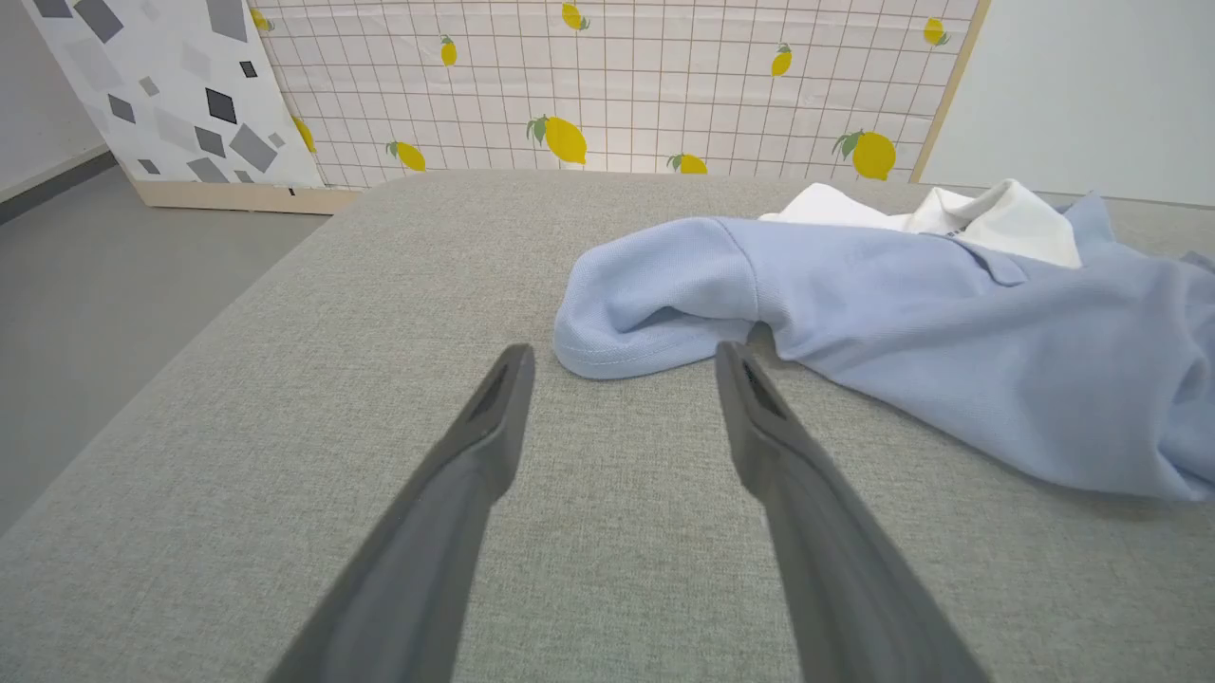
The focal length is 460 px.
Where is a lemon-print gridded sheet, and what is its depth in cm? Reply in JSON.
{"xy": [786, 88], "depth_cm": 80.2}
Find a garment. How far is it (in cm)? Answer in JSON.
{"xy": [1044, 357], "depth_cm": 18.5}
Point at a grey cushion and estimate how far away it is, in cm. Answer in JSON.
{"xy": [175, 553], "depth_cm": 18.1}
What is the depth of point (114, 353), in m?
0.787
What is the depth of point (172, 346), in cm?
79.4
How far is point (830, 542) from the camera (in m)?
0.061
